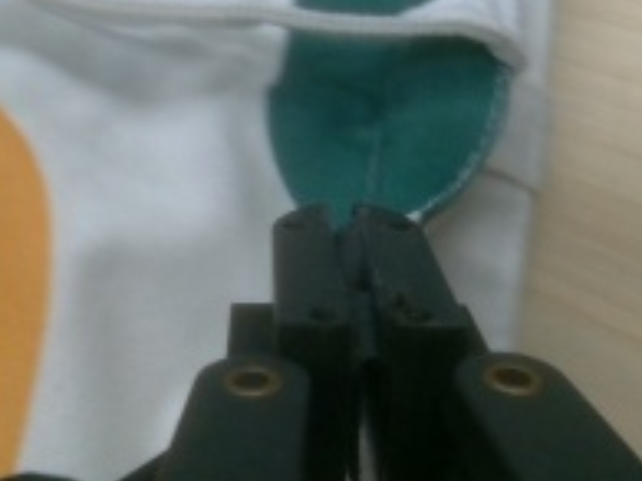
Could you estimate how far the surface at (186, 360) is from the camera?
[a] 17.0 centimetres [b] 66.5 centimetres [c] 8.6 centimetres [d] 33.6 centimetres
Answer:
[a] 17.0 centimetres
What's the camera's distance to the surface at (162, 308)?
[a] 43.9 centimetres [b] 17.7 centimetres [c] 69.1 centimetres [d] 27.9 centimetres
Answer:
[b] 17.7 centimetres
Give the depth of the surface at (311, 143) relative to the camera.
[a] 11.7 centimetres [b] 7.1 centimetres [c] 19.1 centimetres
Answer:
[c] 19.1 centimetres
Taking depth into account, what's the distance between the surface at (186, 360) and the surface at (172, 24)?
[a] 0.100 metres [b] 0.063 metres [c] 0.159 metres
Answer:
[a] 0.100 metres
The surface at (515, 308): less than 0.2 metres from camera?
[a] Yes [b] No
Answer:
[a] Yes
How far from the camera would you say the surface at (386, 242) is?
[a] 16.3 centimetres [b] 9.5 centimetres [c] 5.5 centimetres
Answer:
[b] 9.5 centimetres
